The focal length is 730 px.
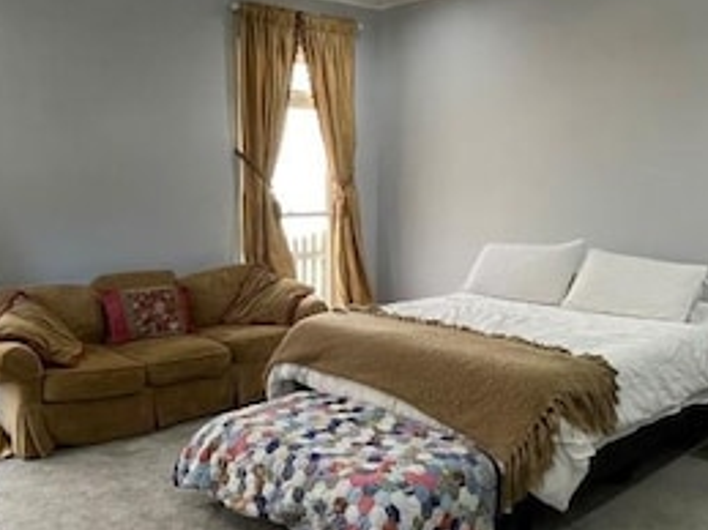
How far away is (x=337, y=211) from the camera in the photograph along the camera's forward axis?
5.86 m

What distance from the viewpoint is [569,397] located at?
9.26 ft

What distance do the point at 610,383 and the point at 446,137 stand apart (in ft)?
9.82

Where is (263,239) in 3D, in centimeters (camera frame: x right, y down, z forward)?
(-67, -19, 534)

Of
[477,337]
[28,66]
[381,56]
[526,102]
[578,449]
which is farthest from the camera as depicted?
[381,56]

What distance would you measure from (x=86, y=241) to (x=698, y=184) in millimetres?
3716

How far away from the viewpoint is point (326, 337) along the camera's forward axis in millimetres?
3534

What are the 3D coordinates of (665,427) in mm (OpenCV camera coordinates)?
(1474, 775, 3502)

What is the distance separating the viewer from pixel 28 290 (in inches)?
161

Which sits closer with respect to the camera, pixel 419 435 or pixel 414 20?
pixel 419 435

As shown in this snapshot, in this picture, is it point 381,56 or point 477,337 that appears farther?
point 381,56

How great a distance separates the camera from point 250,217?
527cm

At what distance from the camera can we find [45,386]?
364 cm

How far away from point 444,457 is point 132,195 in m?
3.00

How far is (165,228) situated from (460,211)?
2199mm

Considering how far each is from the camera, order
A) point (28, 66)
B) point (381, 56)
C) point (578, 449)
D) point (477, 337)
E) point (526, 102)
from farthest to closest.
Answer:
point (381, 56), point (526, 102), point (28, 66), point (477, 337), point (578, 449)

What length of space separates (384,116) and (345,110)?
17.1 inches

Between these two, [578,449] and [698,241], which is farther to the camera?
[698,241]

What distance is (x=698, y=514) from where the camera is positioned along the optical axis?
121 inches

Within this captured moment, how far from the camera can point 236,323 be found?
4.80 metres

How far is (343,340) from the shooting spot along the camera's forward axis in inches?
136

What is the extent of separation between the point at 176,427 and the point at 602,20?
3.60 meters

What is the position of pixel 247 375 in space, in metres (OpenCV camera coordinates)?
(-0.65, 0.67, 4.39)
